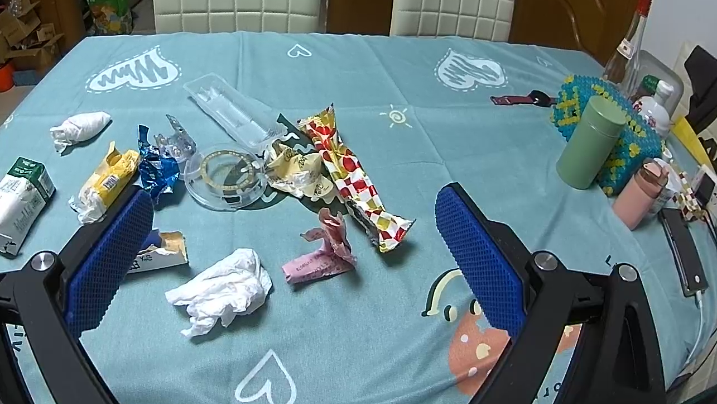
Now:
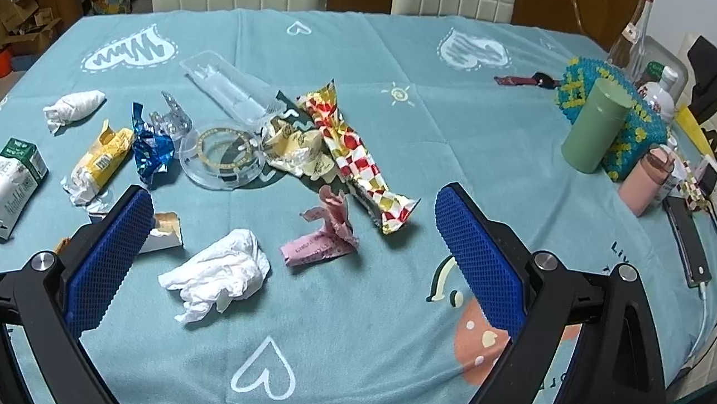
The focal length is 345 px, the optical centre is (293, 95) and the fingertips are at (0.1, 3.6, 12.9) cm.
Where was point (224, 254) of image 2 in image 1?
[228, 272]
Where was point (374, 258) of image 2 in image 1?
[371, 276]
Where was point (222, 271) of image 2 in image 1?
[226, 288]
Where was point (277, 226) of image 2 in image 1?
[278, 246]
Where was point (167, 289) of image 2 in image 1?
[173, 304]
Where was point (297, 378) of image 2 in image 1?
[298, 389]
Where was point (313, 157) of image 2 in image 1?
[313, 180]
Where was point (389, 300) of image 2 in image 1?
[386, 315]
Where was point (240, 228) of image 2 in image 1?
[243, 248]
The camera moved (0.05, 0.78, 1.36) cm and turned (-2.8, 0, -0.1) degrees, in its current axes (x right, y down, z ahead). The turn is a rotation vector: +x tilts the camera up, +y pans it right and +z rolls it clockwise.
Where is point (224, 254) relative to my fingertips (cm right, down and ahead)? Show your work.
In image 1: (228, 272)
Lens distortion: too large to triangulate
Depth by eye ≈ 23.7 cm
Right of the camera ≈ -5.2 cm
Down from the camera ≈ 12.0 cm
Offset = (right, down, depth) - fingertips = (-5.2, 12.0, 23.7) - (0.1, 3.6, 12.9) = (-5.3, 8.4, 10.8) cm
Would the fingertips close on that exact spot? no
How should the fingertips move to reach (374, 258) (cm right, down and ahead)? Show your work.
In image 1: (371, 276)
Lens distortion: too large to triangulate
Depth by eye ≈ 25.7 cm
Right of the camera ≈ 6.7 cm
Down from the camera ≈ 13.5 cm
Offset = (right, down, depth) - fingertips = (6.7, 13.5, 25.7) - (0.1, 3.6, 12.9) = (6.6, 9.9, 12.8) cm
Would the fingertips close on that exact spot? no
